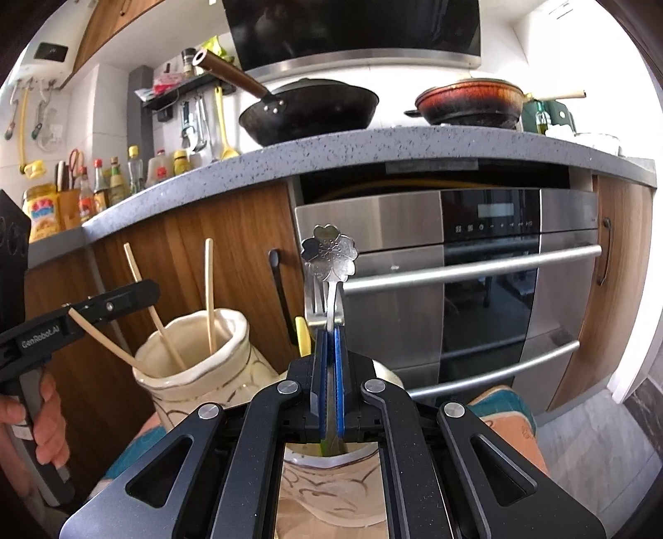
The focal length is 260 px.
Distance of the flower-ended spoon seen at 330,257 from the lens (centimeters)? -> 13.8 centimeters
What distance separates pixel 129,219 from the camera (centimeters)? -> 31.2 centimeters
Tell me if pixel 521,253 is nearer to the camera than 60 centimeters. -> Yes
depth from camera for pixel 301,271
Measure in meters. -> 0.355 meters
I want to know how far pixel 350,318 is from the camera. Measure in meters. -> 0.376 meters
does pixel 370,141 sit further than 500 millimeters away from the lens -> No
